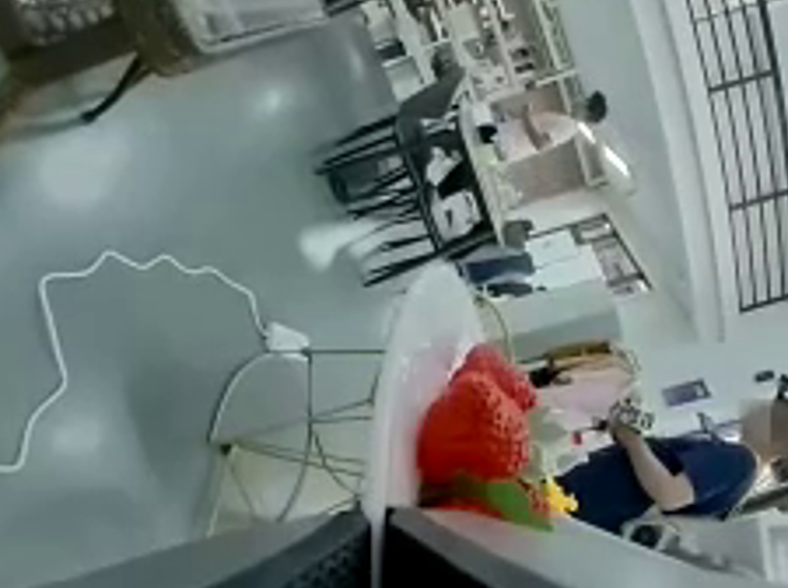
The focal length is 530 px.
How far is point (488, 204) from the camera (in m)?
2.563
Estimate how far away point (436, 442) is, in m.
0.130
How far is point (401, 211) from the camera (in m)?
3.063
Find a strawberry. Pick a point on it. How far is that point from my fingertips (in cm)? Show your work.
Where the fingertips would meet: at (403, 500), depth ≈ 11.0 cm
Strawberry: at (474, 428), depth ≈ 13.1 cm
Ahead = object depth - fingertip depth = 13.1 - 11.0 = 2.1 cm
Right of the fingertips ≈ 2.0 cm
Down from the fingertips ≈ -0.9 cm
Straight-line distance = √(ahead² + right² + down²) = √(2.1² + 2.0² + (-0.9)²) = 3.0 cm
